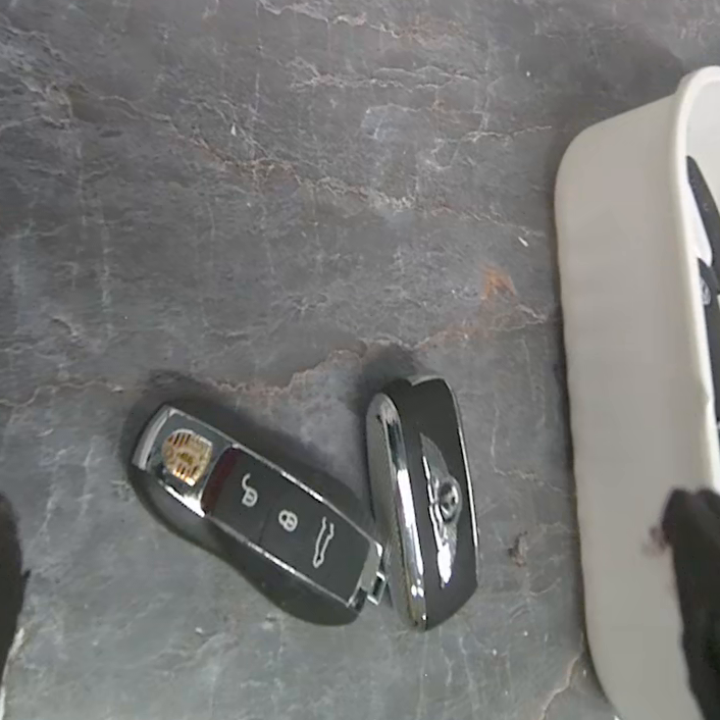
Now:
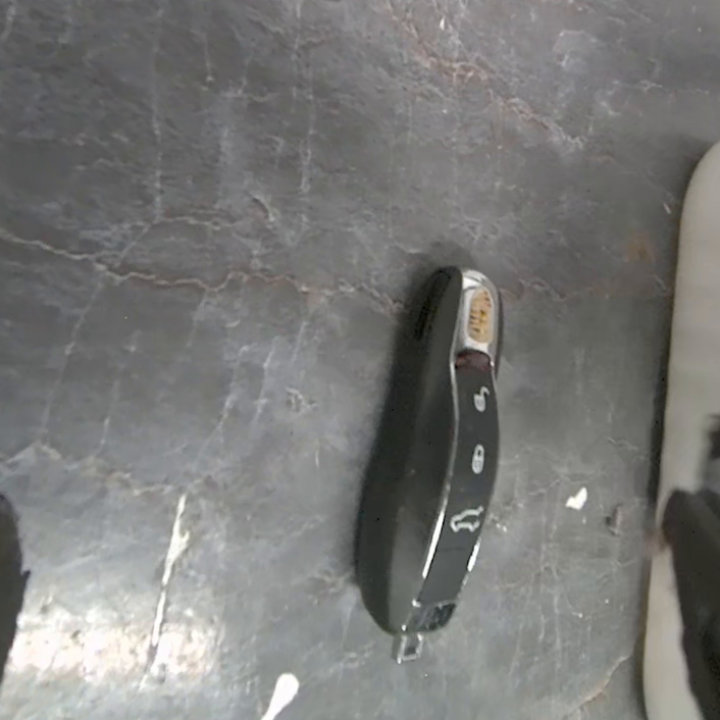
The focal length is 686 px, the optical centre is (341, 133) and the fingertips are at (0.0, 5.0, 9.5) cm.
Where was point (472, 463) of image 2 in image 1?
[281, 527]
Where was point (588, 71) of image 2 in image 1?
[405, 137]
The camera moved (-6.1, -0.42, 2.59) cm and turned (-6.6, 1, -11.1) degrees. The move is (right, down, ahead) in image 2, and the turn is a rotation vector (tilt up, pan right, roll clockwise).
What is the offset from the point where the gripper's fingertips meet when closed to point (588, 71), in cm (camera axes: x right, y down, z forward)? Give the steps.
In image 1: (405, 137)
Lens distortion: small
With the camera's turn undone = (405, 137) rotated by (6.6, -1, 11.1) degrees = (399, 69)
Shift in x = 399 - 588 = -189 px
Pixels from centre = 399 - 341 = 58 px
Depth = (focal length * move right - pixels from centre * move ahead) / shift = (686 * (-6.1) - 58 * 2.59) / (-189) = (-4184.6 - 150.22) / (-189) = -4334.82 / (-189) = 22.9 cm
Right of the camera: about 8.3 cm
Down from the camera: about -1.9 cm
Offset = (right, down, depth) - fingertips = (8.3, -1.9, 22.9) - (0.0, 5.0, 9.5) = (8.3, -6.9, 13.4) cm
Is that point where the fingertips would close? no
